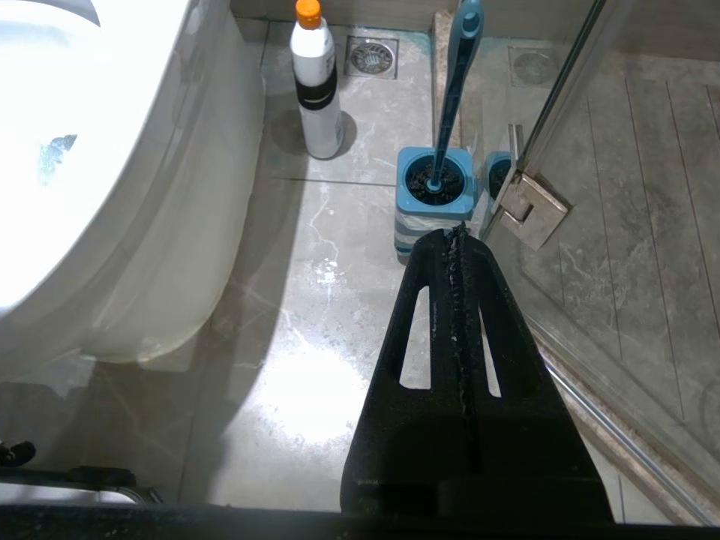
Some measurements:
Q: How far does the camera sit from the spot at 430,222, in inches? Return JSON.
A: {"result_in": 24.9}
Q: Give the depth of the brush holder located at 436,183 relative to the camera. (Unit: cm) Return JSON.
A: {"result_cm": 64.0}
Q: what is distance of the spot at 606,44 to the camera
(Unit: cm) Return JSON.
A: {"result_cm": 29.7}
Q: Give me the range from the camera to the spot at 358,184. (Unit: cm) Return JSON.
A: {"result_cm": 82.9}
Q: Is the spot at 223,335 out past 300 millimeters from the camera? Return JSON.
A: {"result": true}
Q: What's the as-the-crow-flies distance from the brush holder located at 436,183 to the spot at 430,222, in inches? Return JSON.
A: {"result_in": 2.1}
